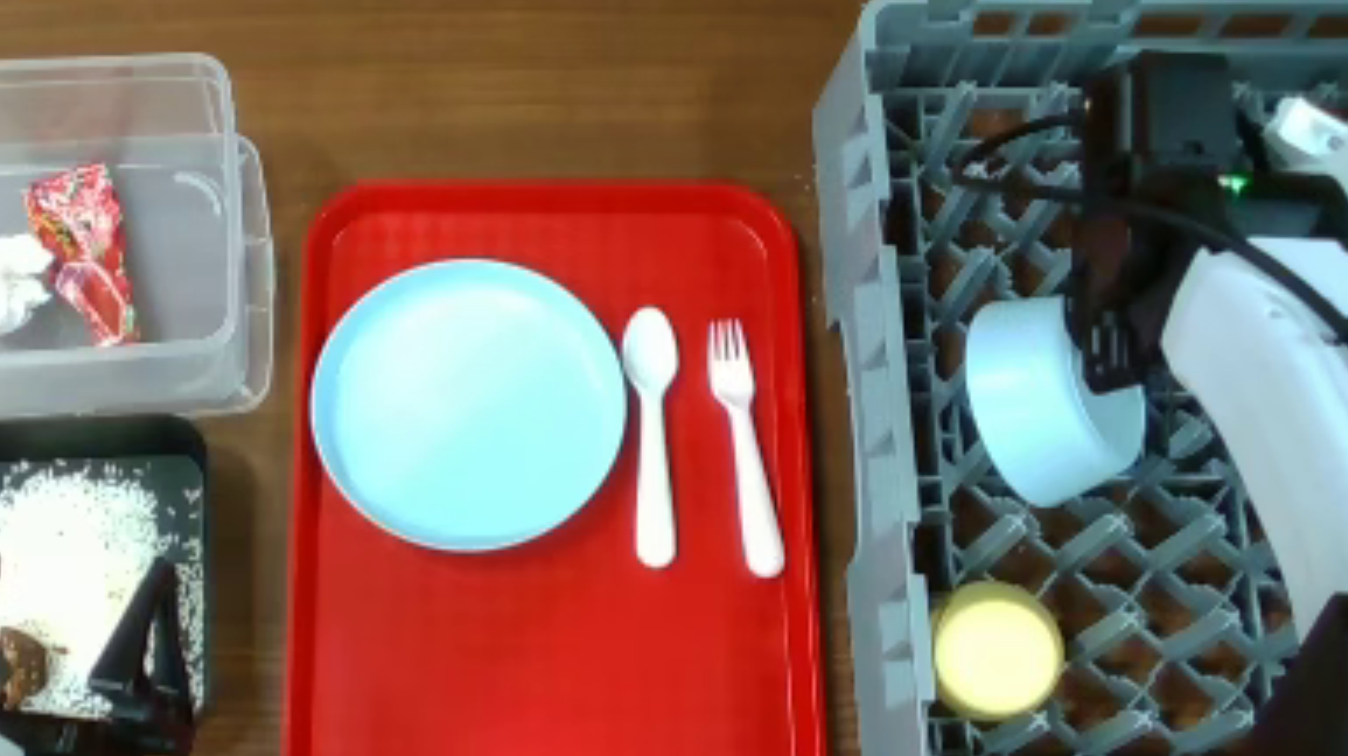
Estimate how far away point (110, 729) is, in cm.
71.8
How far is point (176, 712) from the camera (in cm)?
71.6
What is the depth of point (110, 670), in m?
0.68
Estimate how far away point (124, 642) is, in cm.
68.9
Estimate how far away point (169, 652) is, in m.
0.72
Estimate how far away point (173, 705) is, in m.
0.72
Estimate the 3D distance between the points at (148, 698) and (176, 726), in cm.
3.1
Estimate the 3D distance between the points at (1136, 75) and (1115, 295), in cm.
11.5
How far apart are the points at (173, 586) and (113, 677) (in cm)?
6.8
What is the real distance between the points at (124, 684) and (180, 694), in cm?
5.3
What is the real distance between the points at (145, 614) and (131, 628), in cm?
0.9
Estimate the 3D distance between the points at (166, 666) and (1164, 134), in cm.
48.6
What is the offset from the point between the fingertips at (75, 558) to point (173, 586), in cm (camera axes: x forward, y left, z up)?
-1.5, -4.8, -1.2
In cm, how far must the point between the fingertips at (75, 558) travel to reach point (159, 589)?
5.6
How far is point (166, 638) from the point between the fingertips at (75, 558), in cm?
6.2
